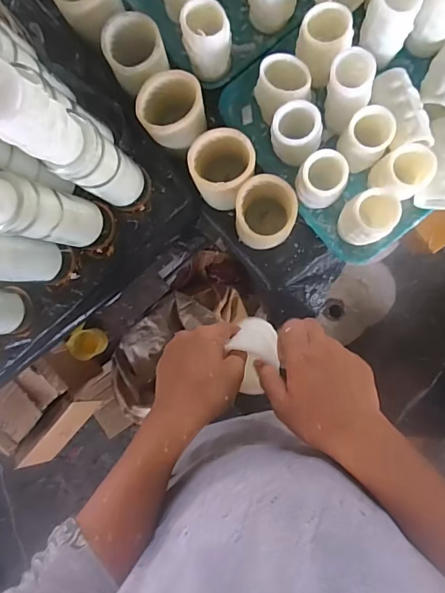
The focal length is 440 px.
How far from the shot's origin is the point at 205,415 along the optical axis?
42.2 centimetres

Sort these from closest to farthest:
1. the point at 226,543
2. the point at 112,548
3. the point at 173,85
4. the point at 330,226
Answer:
the point at 226,543 → the point at 112,548 → the point at 173,85 → the point at 330,226

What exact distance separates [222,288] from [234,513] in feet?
2.96

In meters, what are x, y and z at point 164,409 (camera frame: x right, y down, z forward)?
(-0.056, 0.109, 0.424)

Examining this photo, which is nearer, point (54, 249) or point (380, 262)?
point (54, 249)

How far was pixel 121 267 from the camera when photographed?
2.225ft

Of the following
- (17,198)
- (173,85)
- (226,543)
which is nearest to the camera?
(226,543)

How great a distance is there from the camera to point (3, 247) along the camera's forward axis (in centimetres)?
52.0

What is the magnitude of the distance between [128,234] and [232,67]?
30.7 cm

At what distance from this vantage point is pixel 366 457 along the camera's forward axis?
0.39m

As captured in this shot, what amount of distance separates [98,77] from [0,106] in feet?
1.13

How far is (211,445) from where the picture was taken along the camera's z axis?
21.49 inches

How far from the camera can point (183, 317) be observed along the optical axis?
3.648ft

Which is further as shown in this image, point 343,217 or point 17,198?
point 343,217

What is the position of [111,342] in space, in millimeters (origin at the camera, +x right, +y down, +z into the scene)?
(-296, 123, 1170)

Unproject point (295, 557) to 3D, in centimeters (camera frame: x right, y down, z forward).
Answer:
(4.8, 17.2, 28.8)

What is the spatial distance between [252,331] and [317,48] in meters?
0.40

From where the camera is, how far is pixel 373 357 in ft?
4.27

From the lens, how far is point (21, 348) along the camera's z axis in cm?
67.3

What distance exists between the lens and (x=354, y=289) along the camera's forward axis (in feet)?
3.90

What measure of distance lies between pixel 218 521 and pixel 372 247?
18.24 inches

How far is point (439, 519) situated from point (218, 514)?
180mm
